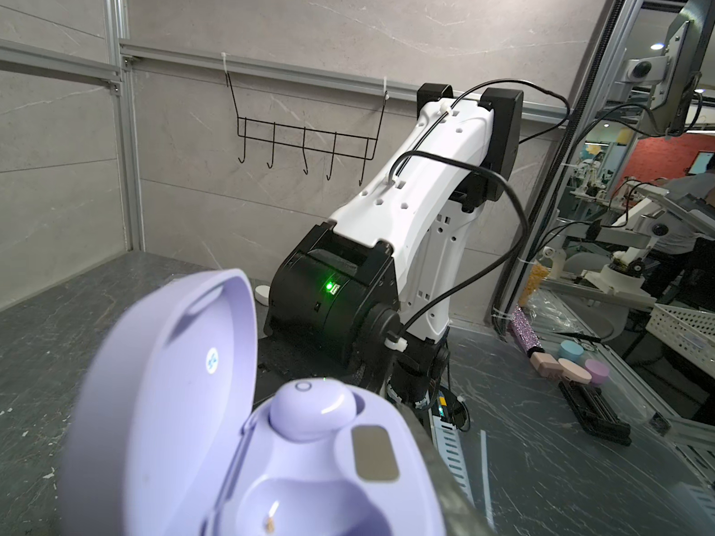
viewer distance to the spot at (11, 518) = 28.8 cm
camera-nearest of the spot at (234, 85) and the spot at (308, 256) = The spot at (308, 256)
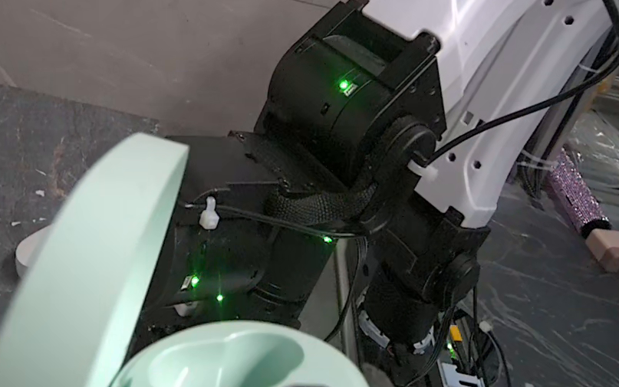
viewer distance to the spot at (545, 93) = 37.8 cm
camera-nearest of the spot at (283, 226) and the spot at (420, 339) = The spot at (283, 226)
